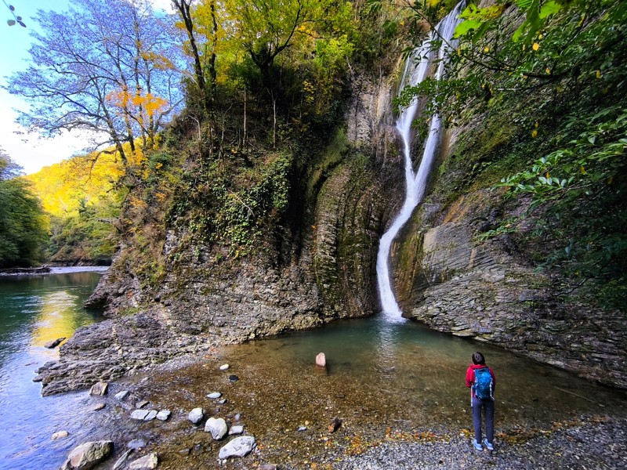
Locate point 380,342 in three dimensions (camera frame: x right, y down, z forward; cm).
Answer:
(184, 296, 759)

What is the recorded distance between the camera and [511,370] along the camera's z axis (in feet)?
19.4

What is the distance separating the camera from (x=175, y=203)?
969 centimetres

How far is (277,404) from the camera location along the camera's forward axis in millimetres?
4949

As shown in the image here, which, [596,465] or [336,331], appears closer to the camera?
[596,465]

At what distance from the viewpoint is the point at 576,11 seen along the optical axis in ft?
7.94

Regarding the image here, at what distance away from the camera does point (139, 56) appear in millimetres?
14094

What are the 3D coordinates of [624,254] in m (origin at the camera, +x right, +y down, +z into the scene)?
(4.32, 0.27, 3.85)

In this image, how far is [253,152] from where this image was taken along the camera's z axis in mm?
11531

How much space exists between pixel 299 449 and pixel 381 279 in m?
7.70

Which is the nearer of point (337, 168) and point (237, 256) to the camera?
point (237, 256)

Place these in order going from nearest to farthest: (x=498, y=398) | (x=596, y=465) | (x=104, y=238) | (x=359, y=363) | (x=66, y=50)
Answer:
(x=596, y=465) < (x=498, y=398) < (x=359, y=363) < (x=66, y=50) < (x=104, y=238)

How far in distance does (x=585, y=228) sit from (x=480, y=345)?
400cm

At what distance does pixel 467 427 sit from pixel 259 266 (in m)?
6.74

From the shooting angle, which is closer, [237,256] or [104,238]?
[237,256]

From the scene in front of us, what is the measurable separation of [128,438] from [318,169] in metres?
10.6

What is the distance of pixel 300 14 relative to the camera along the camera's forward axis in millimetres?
10305

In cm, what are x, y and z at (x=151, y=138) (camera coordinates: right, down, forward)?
(-811, -485, 1387)

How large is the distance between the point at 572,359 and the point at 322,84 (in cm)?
1404

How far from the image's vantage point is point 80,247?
35.3m

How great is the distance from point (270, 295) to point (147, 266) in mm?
4358

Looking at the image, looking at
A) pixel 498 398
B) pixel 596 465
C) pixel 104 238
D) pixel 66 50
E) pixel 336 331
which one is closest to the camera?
pixel 596 465

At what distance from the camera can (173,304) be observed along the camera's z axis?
8312 mm
